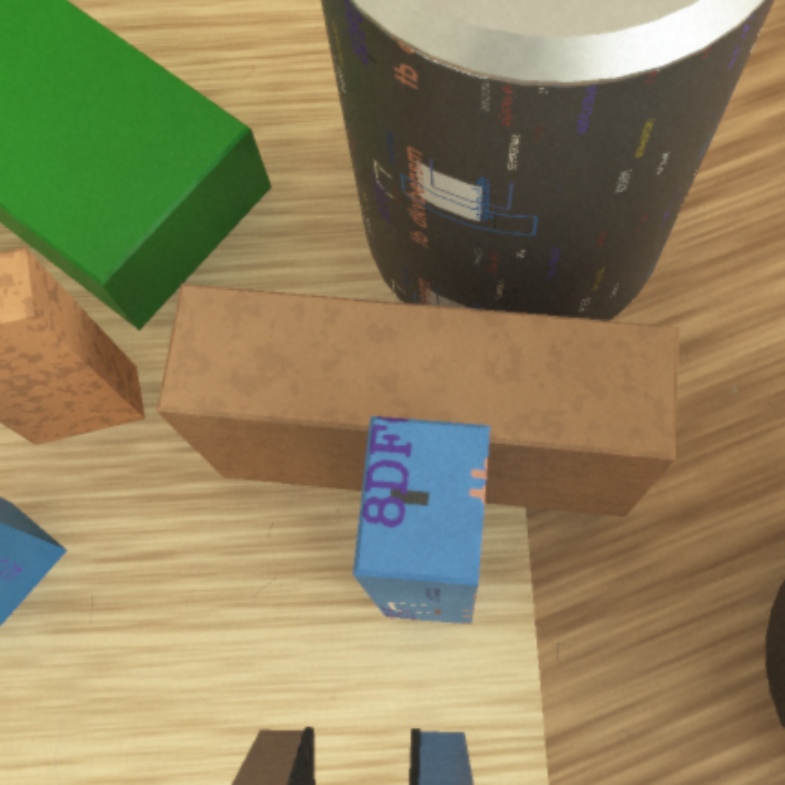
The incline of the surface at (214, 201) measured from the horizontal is 90 deg.
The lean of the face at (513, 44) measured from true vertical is 45 deg.
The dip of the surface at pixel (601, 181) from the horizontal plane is 90 deg.
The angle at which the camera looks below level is 71 deg.
